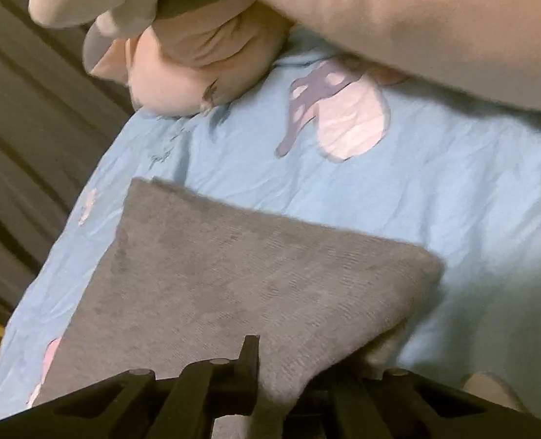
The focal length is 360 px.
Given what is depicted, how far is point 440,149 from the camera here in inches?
6.76

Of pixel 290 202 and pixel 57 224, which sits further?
pixel 57 224

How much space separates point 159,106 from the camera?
0.385 metres

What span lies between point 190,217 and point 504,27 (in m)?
0.202

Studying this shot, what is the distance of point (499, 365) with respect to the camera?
97mm

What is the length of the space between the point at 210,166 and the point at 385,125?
15.4 cm

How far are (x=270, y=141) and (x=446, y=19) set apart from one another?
0.174m

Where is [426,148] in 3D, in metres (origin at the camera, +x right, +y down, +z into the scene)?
(0.081, -0.039, 0.177)

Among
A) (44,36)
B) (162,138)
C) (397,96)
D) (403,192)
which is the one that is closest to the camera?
(403,192)

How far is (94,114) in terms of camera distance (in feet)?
3.425

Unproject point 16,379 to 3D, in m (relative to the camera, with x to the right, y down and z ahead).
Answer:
(-0.322, 0.188, 0.343)

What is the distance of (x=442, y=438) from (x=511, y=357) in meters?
0.066

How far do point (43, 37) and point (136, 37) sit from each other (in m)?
0.827

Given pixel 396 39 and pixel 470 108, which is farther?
pixel 470 108

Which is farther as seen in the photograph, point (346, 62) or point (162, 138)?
point (162, 138)

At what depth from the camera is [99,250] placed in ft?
1.139

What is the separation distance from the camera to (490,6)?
0.098 meters

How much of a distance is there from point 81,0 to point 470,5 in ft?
0.690

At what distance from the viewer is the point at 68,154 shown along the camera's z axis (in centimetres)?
102.1

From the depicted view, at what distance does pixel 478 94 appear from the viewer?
0.151 meters

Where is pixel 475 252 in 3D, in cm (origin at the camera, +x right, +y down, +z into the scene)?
(8.2, 1.1, 12.9)

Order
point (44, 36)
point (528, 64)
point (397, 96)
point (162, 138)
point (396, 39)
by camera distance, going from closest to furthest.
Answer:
1. point (528, 64)
2. point (396, 39)
3. point (397, 96)
4. point (162, 138)
5. point (44, 36)

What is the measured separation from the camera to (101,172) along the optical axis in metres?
0.500
